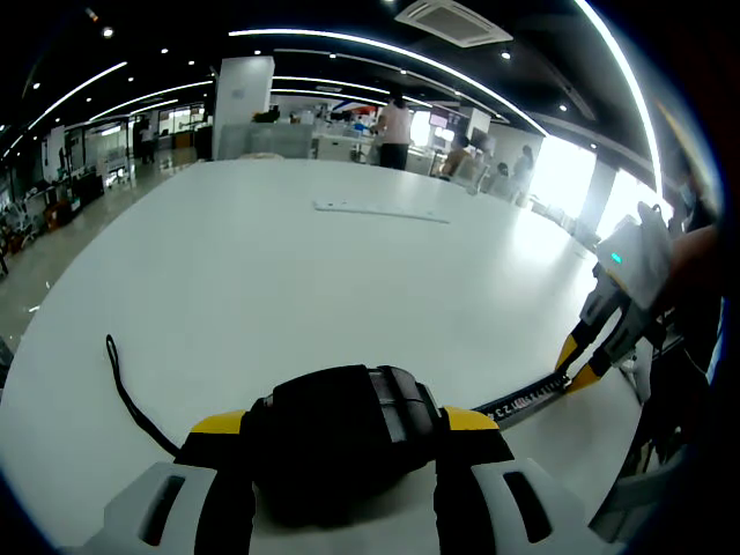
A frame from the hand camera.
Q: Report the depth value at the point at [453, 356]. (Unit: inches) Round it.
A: 8 inches
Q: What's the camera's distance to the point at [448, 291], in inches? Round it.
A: 11 inches
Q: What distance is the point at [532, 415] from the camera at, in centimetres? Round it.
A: 16 centimetres
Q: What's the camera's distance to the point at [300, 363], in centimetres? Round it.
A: 18 centimetres
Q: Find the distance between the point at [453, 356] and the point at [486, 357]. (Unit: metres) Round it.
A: 0.04 metres
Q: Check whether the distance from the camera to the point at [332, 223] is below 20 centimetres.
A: nope
